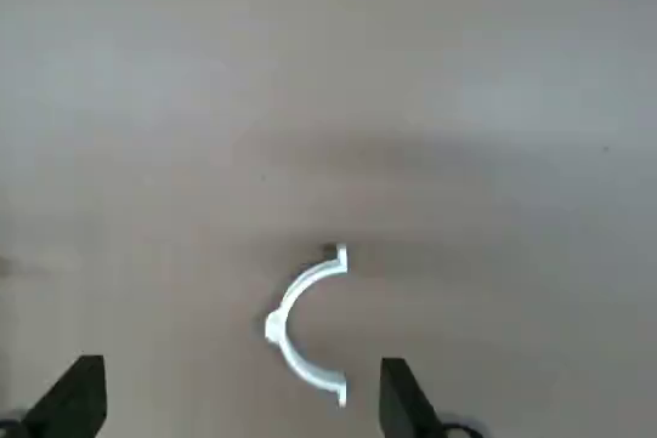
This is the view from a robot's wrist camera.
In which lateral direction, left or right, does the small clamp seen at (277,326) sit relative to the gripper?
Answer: Right.
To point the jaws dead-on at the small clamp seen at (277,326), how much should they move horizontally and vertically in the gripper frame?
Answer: 0.4 in to the right / 3.4 in down.
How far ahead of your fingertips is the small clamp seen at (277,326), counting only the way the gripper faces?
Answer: Around 10.2 in.
